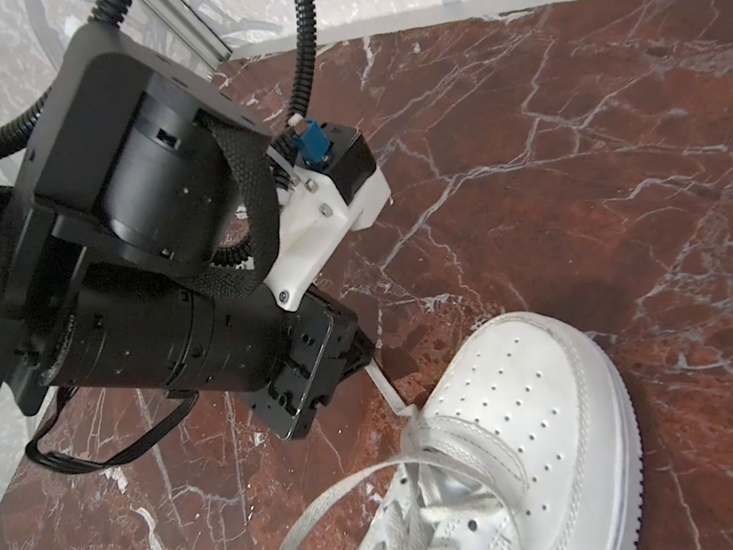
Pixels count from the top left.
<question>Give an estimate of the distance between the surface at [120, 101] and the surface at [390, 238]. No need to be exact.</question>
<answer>Estimated: 247 mm.</answer>
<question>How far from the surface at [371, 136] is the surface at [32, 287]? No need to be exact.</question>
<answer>Roughly 326 mm.</answer>
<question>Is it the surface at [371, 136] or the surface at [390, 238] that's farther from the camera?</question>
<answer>It's the surface at [371, 136].</answer>
